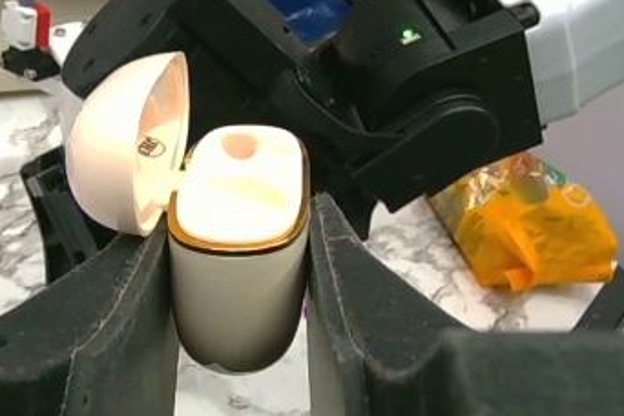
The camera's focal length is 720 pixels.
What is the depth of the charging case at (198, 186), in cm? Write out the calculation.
Physical size ≈ 5.1 cm
Endpoints: (115, 73), (298, 321)
Apparent size = √((298 − 115)² + (321 − 73)²) = 308 px
Distance from the camera = focal length × physical size ÷ apparent size = 720 × 5.1 ÷ 308 = 11.9 cm
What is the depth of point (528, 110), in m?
0.271
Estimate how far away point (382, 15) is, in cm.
29.2
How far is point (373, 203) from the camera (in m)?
0.301
